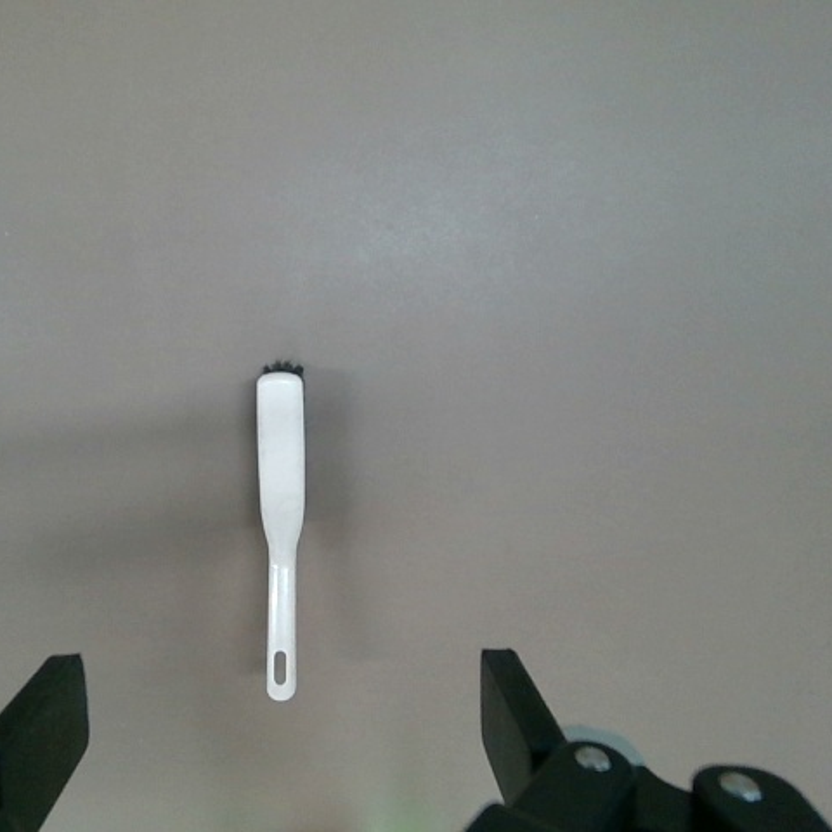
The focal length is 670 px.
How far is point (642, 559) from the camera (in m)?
0.62
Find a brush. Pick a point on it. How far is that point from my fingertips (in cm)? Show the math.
Where the fingertips would meet: at (284, 662), depth: about 16.4 cm
Brush: at (281, 467), depth: about 55.8 cm
Ahead = object depth - fingertip depth = 55.8 - 16.4 = 39.4 cm
Right of the fingertips: about -2.8 cm
Down from the fingertips: about -2.0 cm
Distance = sqrt(ahead^2 + right^2 + down^2) = sqrt(39.4^2 + (-2.8)^2 + (-2.0)^2) = 39.5 cm
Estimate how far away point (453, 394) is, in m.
0.60
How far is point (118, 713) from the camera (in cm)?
65.8
